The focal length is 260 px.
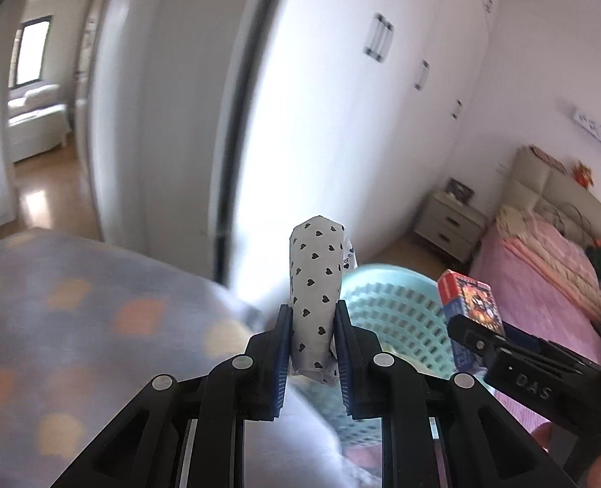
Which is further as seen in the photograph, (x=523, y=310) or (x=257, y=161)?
(x=523, y=310)

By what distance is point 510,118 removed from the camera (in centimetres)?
136.9

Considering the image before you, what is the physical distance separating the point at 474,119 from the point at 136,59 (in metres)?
2.193

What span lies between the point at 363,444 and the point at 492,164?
7.075 ft

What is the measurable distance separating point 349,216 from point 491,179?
5.113 ft

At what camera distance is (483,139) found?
62.91 inches

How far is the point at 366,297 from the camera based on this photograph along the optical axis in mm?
394

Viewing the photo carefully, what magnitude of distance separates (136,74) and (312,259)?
90.0 cm

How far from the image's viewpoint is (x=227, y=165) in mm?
449

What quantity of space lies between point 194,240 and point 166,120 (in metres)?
0.332

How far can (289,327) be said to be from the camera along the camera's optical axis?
10.5 cm

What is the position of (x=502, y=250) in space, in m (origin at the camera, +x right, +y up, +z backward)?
(1.052, -0.031, -1.088)

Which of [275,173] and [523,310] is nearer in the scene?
[275,173]

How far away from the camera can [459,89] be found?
3.900 ft

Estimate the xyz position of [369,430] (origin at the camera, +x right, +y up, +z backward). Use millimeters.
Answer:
(77, -216, -241)

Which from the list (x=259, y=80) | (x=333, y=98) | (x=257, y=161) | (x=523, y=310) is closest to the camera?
(x=259, y=80)

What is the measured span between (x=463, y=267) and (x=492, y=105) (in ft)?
4.361

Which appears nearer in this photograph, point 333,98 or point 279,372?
point 279,372

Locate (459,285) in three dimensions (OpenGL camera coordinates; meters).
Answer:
(0.124, -0.033, -0.177)

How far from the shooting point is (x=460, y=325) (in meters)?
0.148

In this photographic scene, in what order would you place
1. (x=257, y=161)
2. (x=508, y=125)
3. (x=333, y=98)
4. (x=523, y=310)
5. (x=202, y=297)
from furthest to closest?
1. (x=508, y=125)
2. (x=523, y=310)
3. (x=333, y=98)
4. (x=257, y=161)
5. (x=202, y=297)

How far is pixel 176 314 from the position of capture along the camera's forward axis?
8.62 inches

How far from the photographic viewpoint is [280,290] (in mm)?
855
